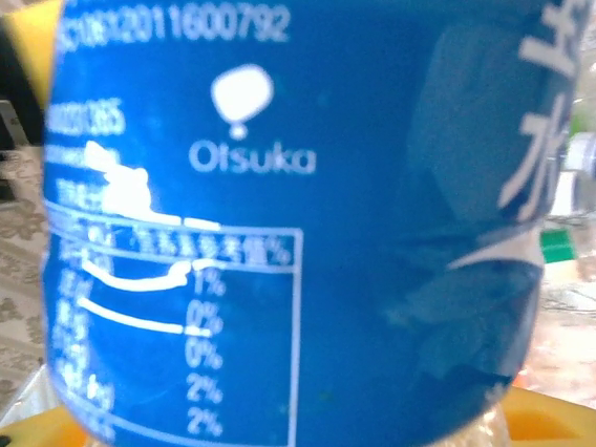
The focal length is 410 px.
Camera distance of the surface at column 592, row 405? Roughly 23.6 cm.
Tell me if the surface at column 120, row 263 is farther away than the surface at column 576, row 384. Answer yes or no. No
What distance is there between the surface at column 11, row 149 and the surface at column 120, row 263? Estimated: 12.8 cm.
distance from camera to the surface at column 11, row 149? Its depth is about 15.4 cm.
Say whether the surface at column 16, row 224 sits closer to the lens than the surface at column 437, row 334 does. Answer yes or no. No
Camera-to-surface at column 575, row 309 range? The depth is 26.5 cm.
